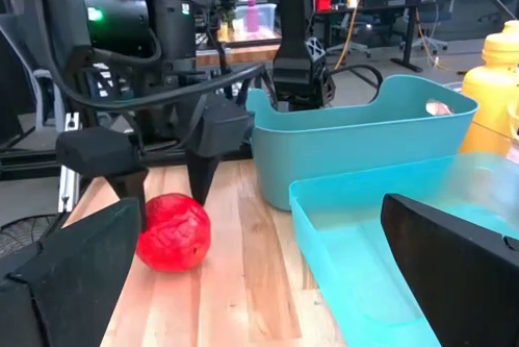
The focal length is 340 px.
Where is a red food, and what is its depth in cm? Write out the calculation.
Position in the image: (175, 239)
Endpoints: (167, 271), (184, 195)
Span in pixels = sqrt((184 - 167)^2 + (271 - 195)^2) = 78 px
Physical span ≈ 7.6 cm
Distance from the camera = focal length * physical span / span in pixels = 340 * 7.6 / 78 = 33.1 cm
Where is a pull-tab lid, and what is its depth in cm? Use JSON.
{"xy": [515, 40], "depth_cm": 38.4}
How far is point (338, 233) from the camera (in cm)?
38.7
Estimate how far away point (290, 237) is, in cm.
39.0
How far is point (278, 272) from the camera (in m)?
0.342
